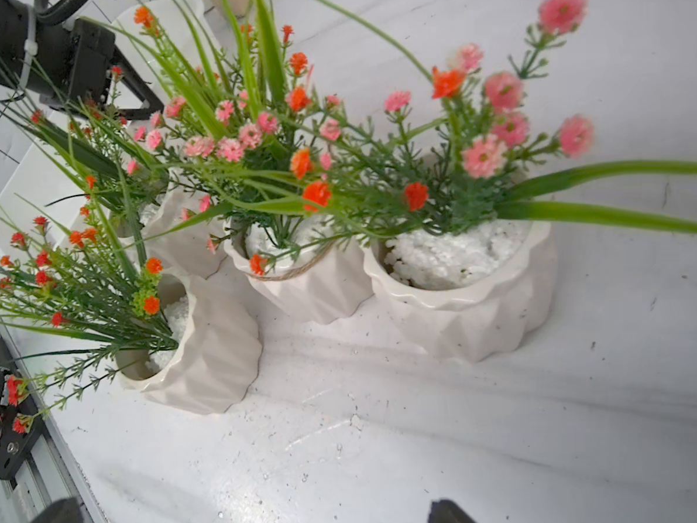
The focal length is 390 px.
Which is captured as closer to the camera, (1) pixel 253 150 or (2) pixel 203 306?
(1) pixel 253 150

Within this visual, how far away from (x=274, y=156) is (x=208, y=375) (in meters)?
0.14

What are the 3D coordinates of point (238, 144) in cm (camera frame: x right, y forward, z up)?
(-4.8, 16.6, 4.6)

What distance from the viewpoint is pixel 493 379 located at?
0.24 meters

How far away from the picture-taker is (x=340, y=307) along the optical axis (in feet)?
0.89

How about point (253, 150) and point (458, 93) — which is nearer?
point (458, 93)

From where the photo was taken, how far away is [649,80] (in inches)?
11.41

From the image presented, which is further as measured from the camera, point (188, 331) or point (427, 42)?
point (427, 42)

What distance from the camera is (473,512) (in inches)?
8.46

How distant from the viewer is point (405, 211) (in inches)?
6.37

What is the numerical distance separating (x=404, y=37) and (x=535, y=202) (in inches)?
10.90

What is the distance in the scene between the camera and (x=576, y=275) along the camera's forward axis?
253mm

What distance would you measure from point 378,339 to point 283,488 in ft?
0.36

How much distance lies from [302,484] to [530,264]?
176 mm

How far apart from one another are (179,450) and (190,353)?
0.353 ft

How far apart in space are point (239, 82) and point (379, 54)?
0.690 ft

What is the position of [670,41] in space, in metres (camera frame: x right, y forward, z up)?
(0.180, 0.297, 0.118)

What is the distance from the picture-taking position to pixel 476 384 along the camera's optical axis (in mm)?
243

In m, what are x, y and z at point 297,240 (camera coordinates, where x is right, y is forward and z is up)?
(-0.034, 0.245, 0.012)

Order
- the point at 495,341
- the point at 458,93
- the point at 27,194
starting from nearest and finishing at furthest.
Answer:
the point at 458,93 → the point at 495,341 → the point at 27,194

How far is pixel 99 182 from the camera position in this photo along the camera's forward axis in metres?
0.27

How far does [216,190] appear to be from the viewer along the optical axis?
190mm

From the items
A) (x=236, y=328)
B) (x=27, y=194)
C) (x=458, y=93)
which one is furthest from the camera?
(x=27, y=194)
